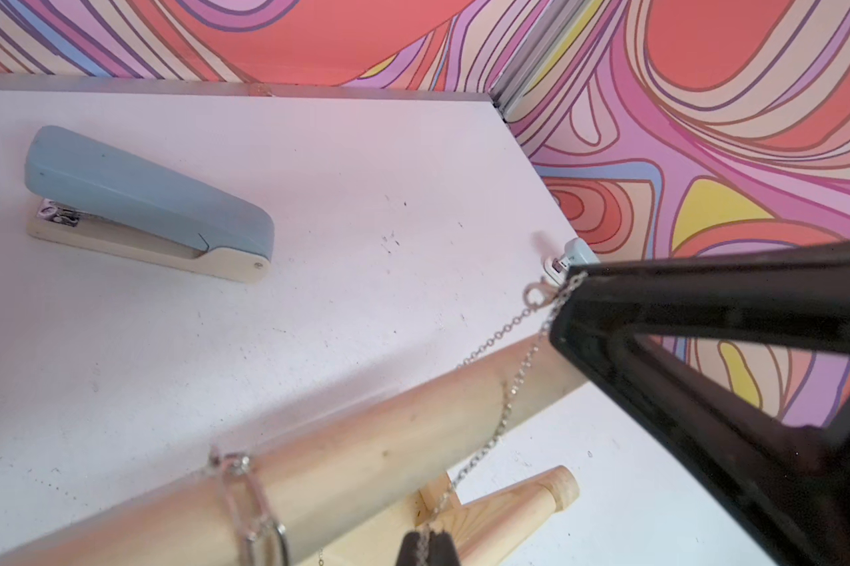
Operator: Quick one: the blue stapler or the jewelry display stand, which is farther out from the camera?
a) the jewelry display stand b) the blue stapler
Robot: b
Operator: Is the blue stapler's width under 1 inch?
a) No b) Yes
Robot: a
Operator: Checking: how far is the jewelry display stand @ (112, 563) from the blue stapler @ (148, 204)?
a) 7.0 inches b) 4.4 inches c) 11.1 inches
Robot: c
